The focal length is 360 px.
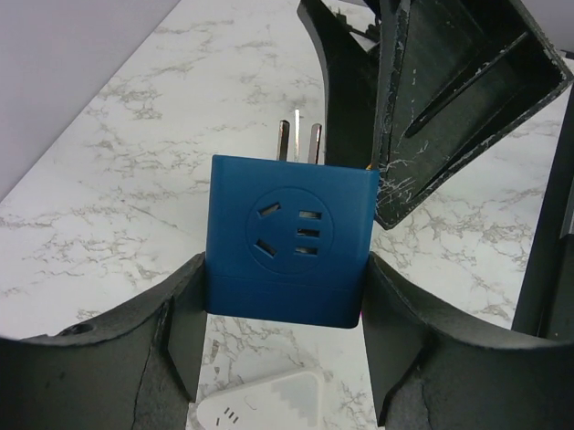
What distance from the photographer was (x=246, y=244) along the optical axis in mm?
125

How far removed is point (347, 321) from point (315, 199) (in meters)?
0.045

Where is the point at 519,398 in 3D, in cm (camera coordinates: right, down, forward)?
(3.1, 2.5, 4.7)

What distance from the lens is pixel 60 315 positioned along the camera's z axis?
45.5 cm

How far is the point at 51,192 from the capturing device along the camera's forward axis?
536 millimetres

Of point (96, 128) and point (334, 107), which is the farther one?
point (96, 128)

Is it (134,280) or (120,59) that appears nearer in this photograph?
(134,280)

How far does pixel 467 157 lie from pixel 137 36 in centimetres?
68.4

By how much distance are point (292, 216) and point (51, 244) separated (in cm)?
50.3

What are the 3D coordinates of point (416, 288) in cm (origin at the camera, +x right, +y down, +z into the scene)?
(3.7, 2.1, 10.1)

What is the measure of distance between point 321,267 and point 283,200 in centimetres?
2.7

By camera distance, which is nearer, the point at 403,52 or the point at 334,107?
the point at 403,52

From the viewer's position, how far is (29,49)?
0.493 m

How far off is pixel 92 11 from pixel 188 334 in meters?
0.628

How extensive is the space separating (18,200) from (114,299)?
236 millimetres

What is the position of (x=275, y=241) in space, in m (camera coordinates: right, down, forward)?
(-0.004, 0.009, 0.124)

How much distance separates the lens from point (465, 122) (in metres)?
0.133

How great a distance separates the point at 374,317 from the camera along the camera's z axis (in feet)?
0.376

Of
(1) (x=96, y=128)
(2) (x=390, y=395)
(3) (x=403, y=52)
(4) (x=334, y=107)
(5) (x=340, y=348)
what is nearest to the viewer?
(2) (x=390, y=395)

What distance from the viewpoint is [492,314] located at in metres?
0.413

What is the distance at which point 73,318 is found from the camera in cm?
45.2

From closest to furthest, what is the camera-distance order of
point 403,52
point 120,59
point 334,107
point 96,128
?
point 403,52 < point 334,107 < point 96,128 < point 120,59

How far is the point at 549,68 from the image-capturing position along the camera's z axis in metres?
0.119
